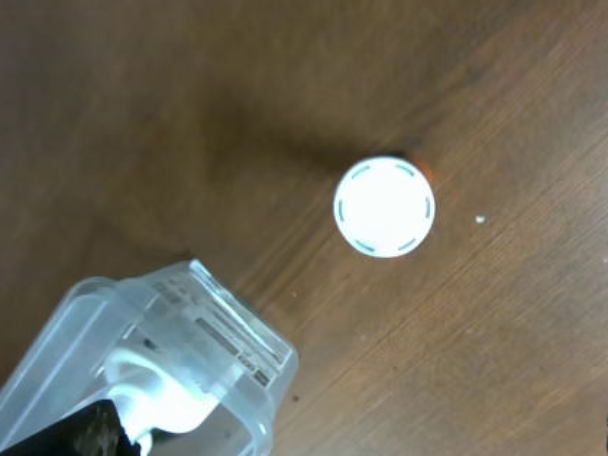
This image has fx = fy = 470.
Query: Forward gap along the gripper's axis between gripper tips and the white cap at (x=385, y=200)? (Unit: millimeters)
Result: 199 mm
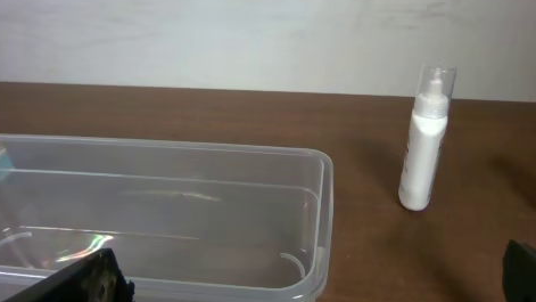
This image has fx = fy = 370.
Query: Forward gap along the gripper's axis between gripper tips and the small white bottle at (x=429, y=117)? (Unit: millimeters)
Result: 225 mm
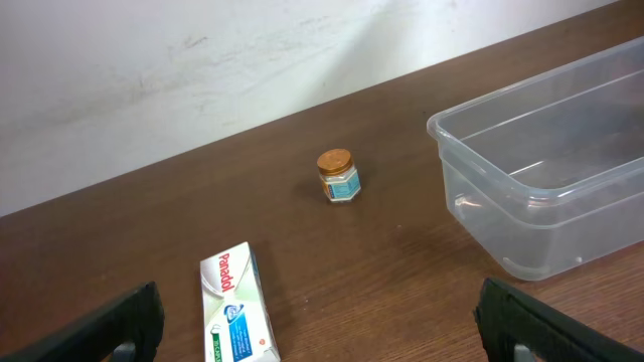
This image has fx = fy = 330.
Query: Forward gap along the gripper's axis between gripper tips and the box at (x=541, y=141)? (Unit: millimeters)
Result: 243 mm
